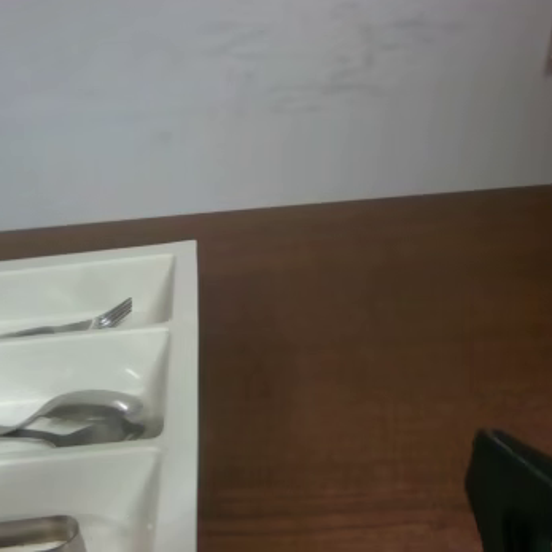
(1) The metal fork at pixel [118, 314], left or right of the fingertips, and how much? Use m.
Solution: 0.083 metres left
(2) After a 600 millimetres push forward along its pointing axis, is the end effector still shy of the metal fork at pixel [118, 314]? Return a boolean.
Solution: false
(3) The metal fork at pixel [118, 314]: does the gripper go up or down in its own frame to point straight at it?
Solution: down
